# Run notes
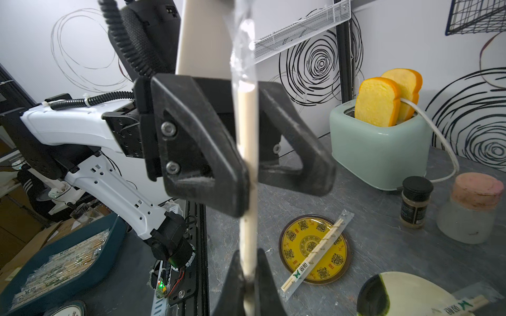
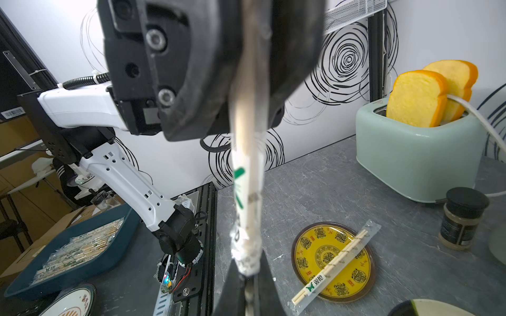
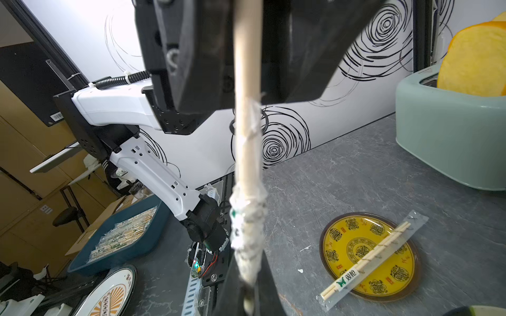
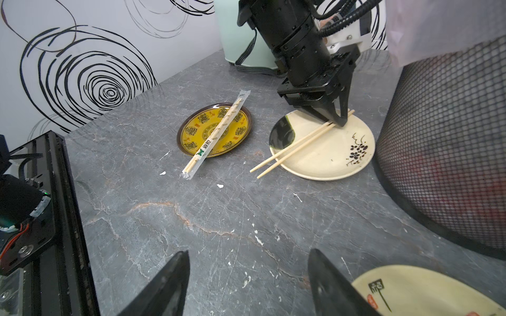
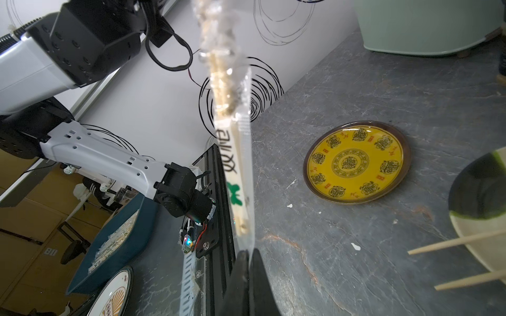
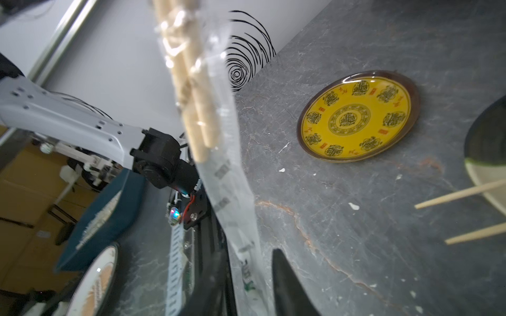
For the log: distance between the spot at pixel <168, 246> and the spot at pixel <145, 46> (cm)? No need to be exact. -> 51 centimetres
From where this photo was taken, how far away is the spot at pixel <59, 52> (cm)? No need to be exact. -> 45 centimetres
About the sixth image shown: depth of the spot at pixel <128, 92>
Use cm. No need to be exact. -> 56 centimetres
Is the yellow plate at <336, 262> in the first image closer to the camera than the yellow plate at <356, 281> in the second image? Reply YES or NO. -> NO
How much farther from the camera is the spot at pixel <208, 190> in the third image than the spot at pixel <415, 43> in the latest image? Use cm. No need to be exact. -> 47 centimetres
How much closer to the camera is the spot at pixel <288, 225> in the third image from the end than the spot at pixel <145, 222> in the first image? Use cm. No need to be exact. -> 17 centimetres
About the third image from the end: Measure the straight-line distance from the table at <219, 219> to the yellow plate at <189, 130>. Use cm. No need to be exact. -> 20 centimetres
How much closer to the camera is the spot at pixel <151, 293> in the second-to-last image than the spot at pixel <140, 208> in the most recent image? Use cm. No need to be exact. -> 15 centimetres
